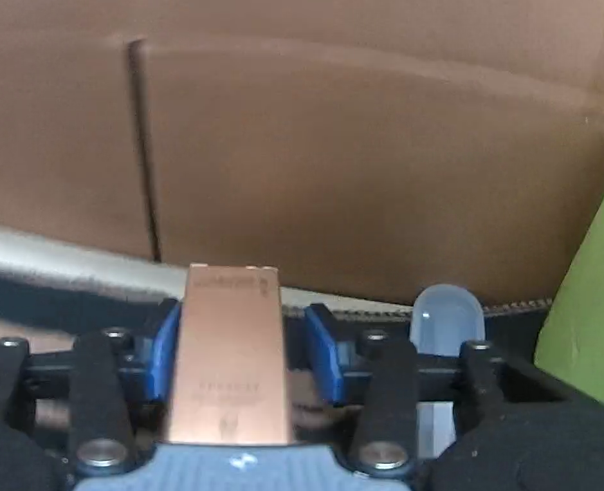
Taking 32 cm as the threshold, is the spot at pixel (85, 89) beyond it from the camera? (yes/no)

no

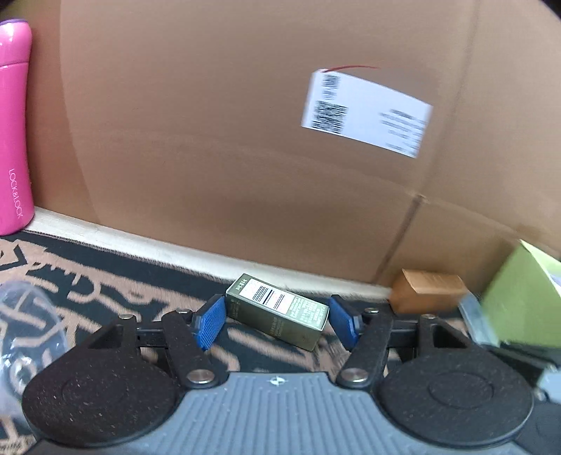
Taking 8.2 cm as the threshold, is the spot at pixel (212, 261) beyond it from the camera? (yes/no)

yes

